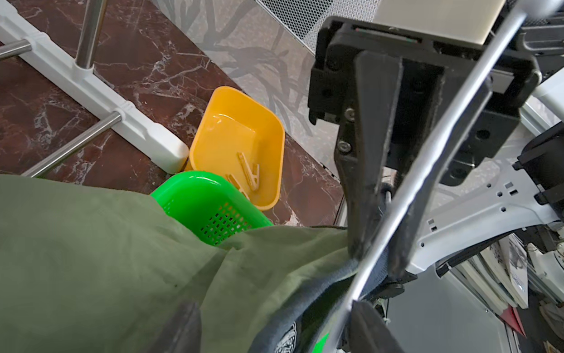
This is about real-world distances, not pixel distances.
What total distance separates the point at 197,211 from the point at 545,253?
51.86 inches

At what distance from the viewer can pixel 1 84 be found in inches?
16.10

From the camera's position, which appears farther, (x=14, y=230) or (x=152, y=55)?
(x=152, y=55)

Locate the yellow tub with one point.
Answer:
(221, 98)

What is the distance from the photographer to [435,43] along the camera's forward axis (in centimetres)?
13.6

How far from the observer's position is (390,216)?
0.108 meters

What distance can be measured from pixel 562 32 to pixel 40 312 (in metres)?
0.403

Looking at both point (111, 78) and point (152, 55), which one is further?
point (152, 55)

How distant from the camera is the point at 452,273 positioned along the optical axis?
0.842 meters

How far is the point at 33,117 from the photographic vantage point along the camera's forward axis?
413 millimetres

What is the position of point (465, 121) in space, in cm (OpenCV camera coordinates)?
(7.2, -2.1, 12.0)

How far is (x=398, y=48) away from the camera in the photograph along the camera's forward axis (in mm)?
133

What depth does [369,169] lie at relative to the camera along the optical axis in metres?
0.120

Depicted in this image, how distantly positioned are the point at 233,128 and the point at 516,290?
80.9cm

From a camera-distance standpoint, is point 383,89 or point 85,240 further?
point 85,240

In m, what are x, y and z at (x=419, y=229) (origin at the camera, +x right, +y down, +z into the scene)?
(0.048, 0.017, 0.111)

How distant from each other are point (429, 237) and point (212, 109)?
0.435 meters

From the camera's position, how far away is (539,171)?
0.367 metres
